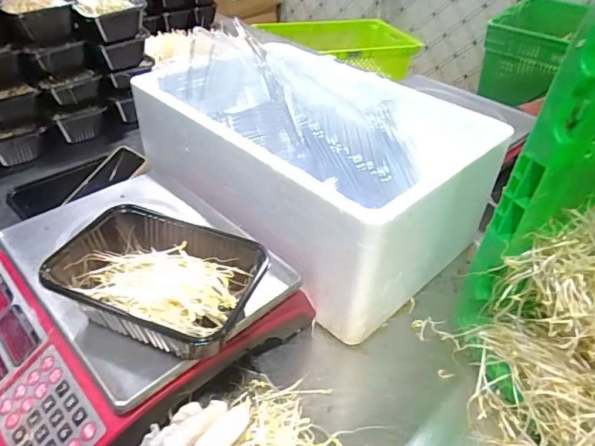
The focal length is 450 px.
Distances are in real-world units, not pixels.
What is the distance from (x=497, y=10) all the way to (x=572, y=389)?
6.528ft

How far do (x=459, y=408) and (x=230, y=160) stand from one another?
39.6cm

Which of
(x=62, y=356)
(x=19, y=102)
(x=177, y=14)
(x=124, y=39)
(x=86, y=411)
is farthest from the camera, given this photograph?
(x=177, y=14)

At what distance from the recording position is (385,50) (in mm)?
1716

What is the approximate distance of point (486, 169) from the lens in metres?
0.57

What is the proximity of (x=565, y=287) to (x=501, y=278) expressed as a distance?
2.37 inches

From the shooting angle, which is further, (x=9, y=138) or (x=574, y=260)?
(x=9, y=138)

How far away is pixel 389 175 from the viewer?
0.58 metres

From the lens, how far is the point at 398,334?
0.57m

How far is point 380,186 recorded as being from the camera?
0.59 meters

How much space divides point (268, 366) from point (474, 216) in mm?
363

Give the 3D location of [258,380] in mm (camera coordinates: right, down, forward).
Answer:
(-44, 178, 508)

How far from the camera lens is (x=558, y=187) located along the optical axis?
0.42 m

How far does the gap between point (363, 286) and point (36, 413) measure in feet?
1.11

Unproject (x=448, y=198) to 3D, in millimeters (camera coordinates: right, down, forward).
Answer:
(175, -28, 516)

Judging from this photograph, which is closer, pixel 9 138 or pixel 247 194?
pixel 247 194

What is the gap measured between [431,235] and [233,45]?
469mm

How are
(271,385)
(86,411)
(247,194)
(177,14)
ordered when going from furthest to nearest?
(177,14) > (247,194) > (271,385) > (86,411)

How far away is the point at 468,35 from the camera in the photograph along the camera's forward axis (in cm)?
207.9

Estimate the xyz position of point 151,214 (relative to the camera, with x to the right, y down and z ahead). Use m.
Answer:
(-0.152, -0.009, 0.466)

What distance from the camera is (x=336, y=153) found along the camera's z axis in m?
0.64

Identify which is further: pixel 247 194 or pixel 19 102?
pixel 19 102

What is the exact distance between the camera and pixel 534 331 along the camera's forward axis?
515mm
